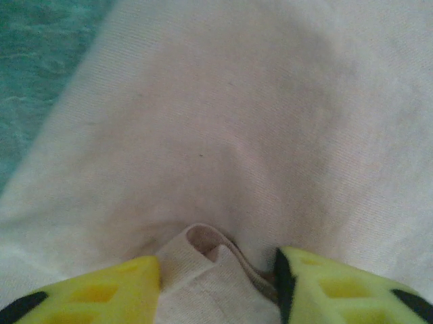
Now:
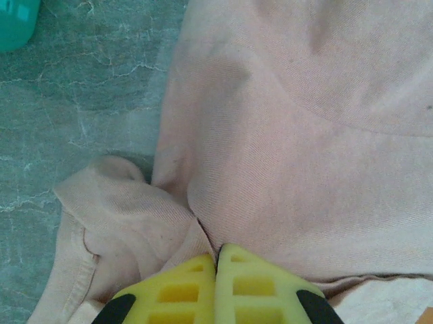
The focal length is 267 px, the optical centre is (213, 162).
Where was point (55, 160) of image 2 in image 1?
out of view
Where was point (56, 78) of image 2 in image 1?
out of view
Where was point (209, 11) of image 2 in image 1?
out of view
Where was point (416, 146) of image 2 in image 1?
out of view
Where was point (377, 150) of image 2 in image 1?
out of view
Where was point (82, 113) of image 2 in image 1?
[27, 144]
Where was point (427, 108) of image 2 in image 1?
out of view
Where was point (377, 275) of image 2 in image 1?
out of view
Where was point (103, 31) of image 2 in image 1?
[48, 19]
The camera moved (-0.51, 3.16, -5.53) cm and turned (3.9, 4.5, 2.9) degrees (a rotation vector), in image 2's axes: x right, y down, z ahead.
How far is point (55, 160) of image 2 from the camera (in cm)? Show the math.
Same point in image 1: out of view, so can't triangulate
Depth ≈ 15.7 cm
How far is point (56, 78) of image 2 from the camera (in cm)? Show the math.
Same point in image 1: out of view, so can't triangulate
Depth ≈ 14.7 cm
